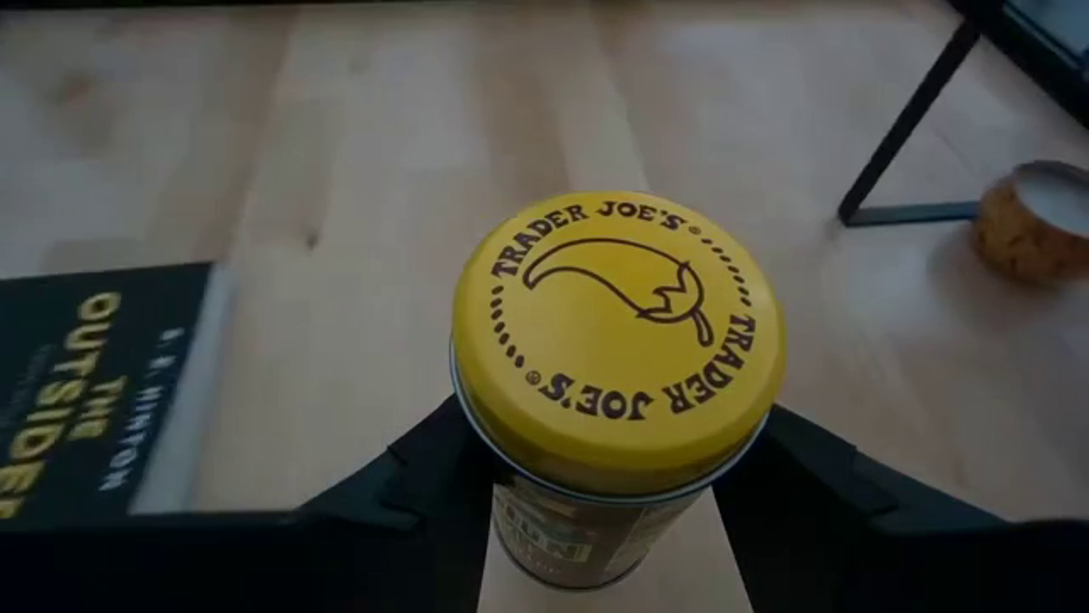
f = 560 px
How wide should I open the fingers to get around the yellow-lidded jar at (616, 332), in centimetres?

4.5 centimetres

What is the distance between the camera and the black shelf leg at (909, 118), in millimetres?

246 millimetres

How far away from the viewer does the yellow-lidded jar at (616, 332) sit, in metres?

0.074 metres

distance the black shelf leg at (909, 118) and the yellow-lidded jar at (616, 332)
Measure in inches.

9.7 inches

